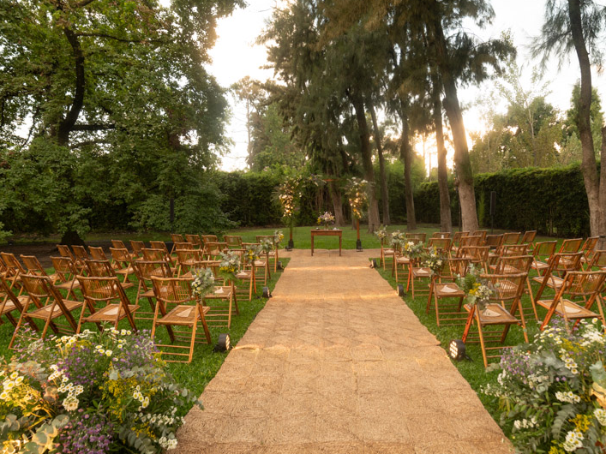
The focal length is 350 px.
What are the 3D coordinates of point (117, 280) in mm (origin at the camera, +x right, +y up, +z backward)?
(-2060, -603, -4094)

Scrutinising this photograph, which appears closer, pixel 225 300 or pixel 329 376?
pixel 329 376

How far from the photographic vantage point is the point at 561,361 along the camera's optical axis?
210 centimetres

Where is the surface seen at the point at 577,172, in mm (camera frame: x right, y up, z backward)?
(10127, 2002, -12264)

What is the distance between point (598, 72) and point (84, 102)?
15611 millimetres

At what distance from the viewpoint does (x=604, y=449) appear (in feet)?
6.02

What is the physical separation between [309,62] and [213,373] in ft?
47.6

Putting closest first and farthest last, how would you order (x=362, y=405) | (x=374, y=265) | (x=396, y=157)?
(x=362, y=405)
(x=374, y=265)
(x=396, y=157)

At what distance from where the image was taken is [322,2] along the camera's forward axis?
13.5 meters

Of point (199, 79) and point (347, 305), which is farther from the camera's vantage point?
point (199, 79)

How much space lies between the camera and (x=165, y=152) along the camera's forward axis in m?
12.0

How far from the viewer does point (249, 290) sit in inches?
271

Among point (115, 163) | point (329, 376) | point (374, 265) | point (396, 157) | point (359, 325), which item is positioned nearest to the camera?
point (329, 376)

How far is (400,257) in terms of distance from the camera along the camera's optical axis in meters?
7.35

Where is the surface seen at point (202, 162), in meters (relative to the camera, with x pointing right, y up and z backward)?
(-3.51, 2.29, -12.85)

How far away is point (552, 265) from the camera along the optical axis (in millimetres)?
4719

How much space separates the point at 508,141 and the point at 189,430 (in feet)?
113

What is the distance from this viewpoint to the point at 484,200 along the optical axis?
57.7ft

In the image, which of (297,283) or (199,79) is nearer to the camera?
(297,283)

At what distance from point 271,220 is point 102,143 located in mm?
13305

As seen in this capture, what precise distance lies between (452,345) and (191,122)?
1131cm

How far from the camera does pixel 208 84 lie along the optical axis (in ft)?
41.7

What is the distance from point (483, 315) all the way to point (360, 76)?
13872 mm
